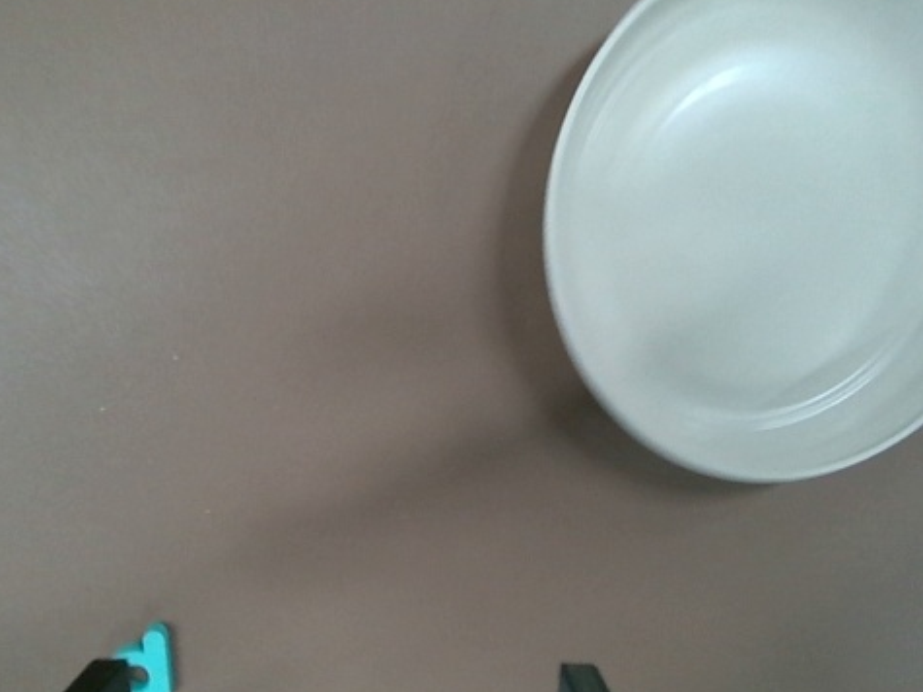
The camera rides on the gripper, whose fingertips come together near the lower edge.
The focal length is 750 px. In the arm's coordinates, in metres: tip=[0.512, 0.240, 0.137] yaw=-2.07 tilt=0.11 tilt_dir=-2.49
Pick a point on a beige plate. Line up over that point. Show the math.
Beige plate: pixel (784, 201)
Going straight down, the gripper lands at: (336, 505)
Gap right in the picture ≈ 0.176 m
Gap up in the picture ≈ 0.118 m
Picture right, in the arm's axes = (cos(yaw), sin(yaw)) = (cos(-2.07), sin(-2.07)) = (-0.479, -0.878)
Picture up, in the arm's axes = (-sin(yaw), cos(yaw)) = (0.878, -0.479)
Move = gap right · picture right + gap up · picture up = 0.176 · (-0.479, -0.878) + 0.118 · (0.878, -0.479) = (0.019, -0.211) m
New position = tip + move = (0.512, 0.240) + (0.019, -0.211) = (0.531, 0.029) m
Distance to move = √(0.019² + (-0.211)²) = 0.212 m
Lined up before the move (within 0.02 m)? 0.212 ≥ 0.02, so no
